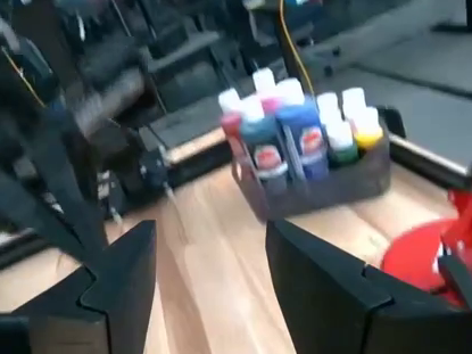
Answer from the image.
How long is a straight line from the fingertips to the translucent grey bin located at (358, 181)? A rough figure will do.
0.40 meters
